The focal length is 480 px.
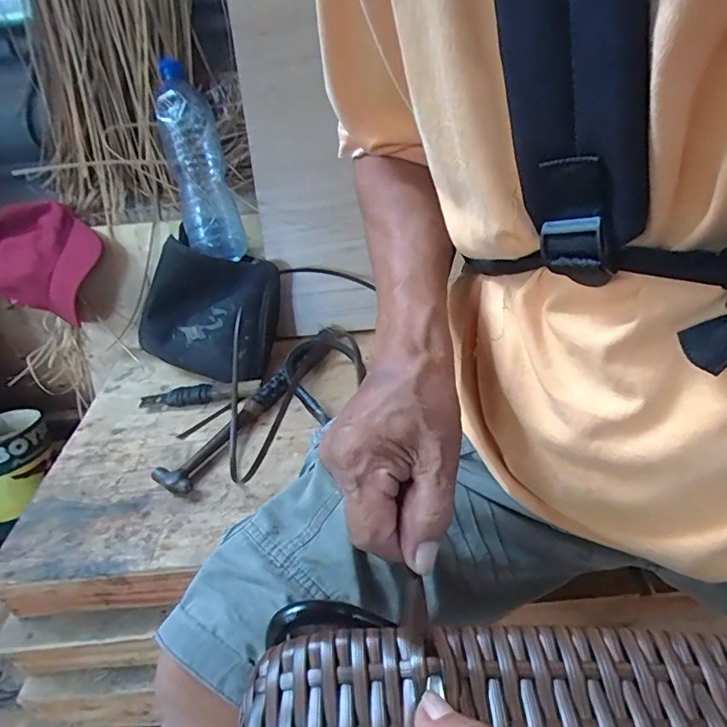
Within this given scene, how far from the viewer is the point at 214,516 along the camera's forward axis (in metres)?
0.49

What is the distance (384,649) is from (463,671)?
0.119 ft

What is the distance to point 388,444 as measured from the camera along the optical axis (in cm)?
22.8

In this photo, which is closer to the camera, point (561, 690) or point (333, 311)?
point (561, 690)

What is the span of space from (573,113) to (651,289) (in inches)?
3.36

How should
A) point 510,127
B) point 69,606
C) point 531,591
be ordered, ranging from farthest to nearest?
point 69,606 → point 531,591 → point 510,127

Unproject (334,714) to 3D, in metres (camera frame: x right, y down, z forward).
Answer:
(-0.013, 0.151, 0.207)

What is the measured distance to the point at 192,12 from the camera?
31.16 inches

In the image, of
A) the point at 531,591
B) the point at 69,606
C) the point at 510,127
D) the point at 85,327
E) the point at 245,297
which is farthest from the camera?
the point at 85,327

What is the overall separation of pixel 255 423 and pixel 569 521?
1.271ft

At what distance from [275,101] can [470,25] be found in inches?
23.34

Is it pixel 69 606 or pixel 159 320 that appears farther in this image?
pixel 159 320

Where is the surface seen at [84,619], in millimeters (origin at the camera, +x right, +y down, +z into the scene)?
(-284, 260, 491)

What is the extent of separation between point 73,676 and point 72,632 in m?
0.06

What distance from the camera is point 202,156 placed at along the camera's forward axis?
687 millimetres

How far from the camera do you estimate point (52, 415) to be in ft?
3.57

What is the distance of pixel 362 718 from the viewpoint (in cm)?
20.4

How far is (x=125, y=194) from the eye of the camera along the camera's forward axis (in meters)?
0.80

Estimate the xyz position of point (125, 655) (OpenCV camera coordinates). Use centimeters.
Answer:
(-24.4, 30.0, 49.4)

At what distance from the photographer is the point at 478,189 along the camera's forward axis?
228 millimetres

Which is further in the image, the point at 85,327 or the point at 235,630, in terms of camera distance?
the point at 85,327

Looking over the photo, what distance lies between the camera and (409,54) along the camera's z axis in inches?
8.80

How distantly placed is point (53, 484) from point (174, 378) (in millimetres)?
197
